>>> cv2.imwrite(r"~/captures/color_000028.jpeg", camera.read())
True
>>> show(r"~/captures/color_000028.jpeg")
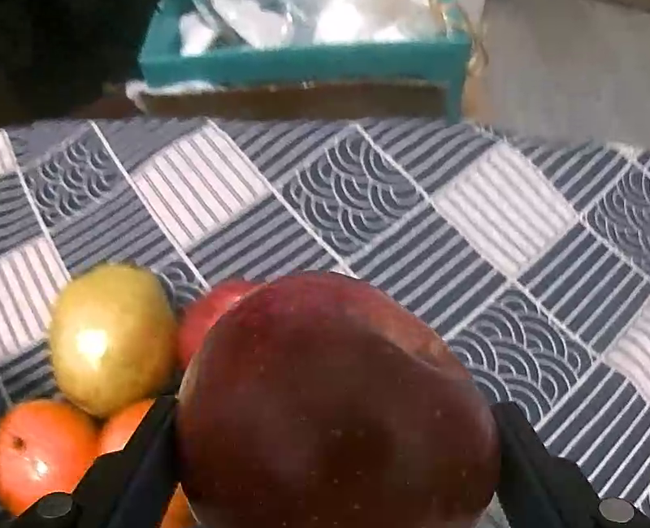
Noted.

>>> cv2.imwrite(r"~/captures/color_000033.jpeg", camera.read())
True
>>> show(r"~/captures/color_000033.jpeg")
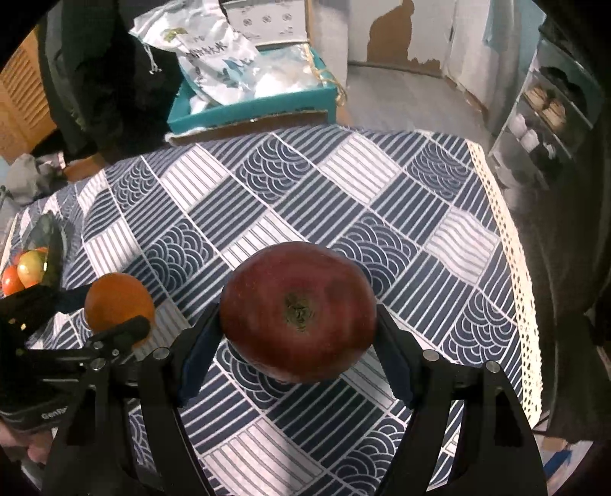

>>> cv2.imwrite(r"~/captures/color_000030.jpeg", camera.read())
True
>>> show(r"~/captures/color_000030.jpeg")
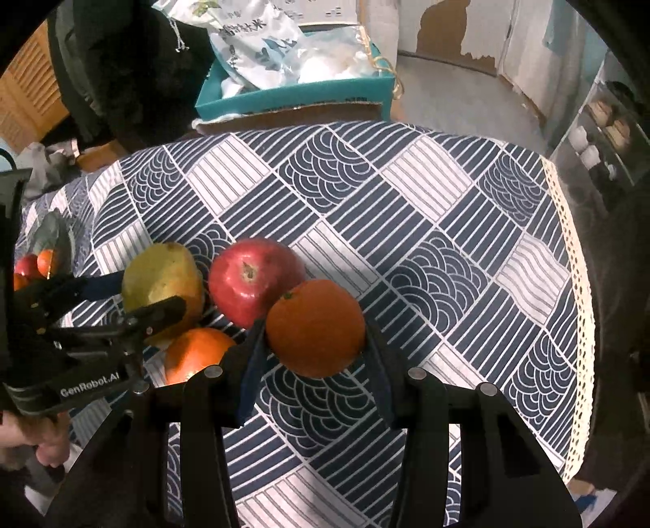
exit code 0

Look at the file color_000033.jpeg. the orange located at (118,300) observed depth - 13.3 cm.
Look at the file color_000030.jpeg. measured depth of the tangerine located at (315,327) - 9.8 cm.
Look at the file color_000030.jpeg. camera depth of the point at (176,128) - 63.2 cm.
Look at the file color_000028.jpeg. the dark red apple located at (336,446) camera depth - 7.5 cm.
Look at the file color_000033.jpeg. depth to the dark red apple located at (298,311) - 8.2 cm.
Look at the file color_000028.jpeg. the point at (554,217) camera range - 31.3 cm.
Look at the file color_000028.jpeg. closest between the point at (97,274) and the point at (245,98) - The point at (97,274).
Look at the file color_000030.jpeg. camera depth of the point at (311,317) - 9.9 cm.
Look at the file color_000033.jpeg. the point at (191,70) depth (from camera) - 36.9 cm.
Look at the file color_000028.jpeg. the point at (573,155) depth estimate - 32.5 cm.
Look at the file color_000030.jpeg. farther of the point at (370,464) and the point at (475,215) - The point at (475,215).
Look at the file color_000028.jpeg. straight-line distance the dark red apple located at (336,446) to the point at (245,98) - 48.9 cm.
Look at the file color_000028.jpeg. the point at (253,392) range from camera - 8.2 cm.
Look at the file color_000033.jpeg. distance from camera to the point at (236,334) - 9.0 cm.
